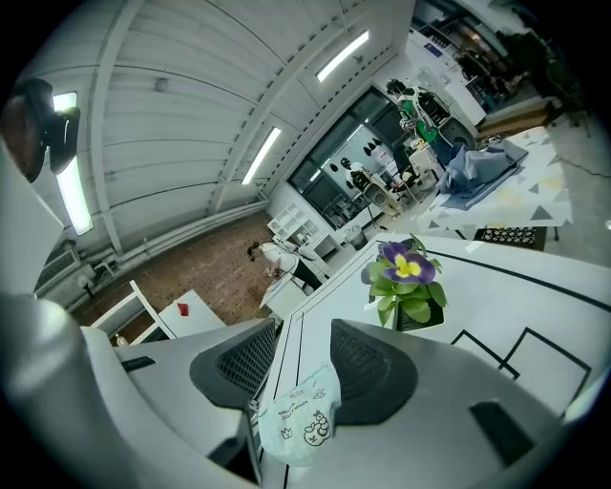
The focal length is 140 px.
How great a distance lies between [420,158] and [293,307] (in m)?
2.874

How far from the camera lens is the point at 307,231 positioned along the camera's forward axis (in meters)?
3.758

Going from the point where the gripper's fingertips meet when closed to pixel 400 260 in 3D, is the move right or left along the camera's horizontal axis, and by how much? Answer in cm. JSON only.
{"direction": "right", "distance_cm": 10.4}

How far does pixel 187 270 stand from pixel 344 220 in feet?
12.463

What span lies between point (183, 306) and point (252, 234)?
2367mm

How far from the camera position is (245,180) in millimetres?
2421

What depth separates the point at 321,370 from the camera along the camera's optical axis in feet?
0.863

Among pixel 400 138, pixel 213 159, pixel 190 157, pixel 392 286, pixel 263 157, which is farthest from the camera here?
pixel 400 138

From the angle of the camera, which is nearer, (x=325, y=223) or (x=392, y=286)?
(x=392, y=286)

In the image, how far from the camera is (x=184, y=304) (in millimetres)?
1336

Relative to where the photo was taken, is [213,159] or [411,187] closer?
[213,159]

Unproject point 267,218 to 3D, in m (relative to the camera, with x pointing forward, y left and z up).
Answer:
(4.181, 1.009, 0.902)

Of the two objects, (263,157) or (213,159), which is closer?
(213,159)

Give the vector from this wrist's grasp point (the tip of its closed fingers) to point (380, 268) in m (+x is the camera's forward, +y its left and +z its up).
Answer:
(0.048, -0.098, 0.029)

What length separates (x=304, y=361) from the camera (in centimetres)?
32.6

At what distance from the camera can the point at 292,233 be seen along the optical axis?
3.698 meters

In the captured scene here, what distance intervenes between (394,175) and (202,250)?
417.1 centimetres

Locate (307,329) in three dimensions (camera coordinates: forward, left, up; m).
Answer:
(0.446, -0.021, -0.274)

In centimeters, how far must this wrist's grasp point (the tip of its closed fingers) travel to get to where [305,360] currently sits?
32.9

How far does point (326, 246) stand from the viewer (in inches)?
157.35

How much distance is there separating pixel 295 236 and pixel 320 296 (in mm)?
3208

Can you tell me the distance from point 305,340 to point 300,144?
404.0cm

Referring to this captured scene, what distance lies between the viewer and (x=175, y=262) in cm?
195.2

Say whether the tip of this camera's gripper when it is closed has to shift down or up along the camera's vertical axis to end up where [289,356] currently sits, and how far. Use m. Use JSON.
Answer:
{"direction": "down", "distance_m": 0.284}

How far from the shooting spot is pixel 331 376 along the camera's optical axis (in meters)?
0.231

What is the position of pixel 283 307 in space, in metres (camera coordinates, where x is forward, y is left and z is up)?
(1.827, 0.246, -0.778)

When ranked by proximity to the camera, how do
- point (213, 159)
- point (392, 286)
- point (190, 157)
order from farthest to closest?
point (213, 159), point (190, 157), point (392, 286)
